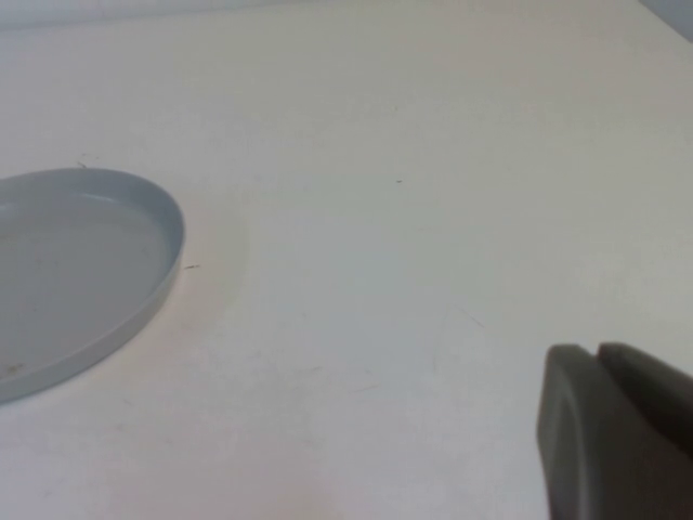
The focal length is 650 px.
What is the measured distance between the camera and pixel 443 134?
48.6cm

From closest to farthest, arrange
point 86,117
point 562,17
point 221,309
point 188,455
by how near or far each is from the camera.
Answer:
1. point 188,455
2. point 221,309
3. point 86,117
4. point 562,17

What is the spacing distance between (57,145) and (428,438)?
0.381 metres

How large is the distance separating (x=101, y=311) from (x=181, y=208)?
0.279 ft

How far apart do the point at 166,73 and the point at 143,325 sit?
1.162 feet

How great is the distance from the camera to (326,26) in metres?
0.695

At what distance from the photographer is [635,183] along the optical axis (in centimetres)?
42.0

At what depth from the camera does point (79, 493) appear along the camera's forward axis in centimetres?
26.2

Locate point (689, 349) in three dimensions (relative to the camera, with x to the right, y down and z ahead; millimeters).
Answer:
(159, 35, 307)

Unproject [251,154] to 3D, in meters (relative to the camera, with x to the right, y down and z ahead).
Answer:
(-0.068, -0.087, 0.479)

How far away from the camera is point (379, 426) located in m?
0.281

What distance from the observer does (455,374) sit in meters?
0.301

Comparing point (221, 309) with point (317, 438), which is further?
point (221, 309)

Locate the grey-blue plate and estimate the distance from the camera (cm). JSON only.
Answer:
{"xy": [76, 272], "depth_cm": 37.2}

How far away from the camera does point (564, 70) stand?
566mm

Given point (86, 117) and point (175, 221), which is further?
point (86, 117)

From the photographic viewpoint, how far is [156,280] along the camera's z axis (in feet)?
1.191

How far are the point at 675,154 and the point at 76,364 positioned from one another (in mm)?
394
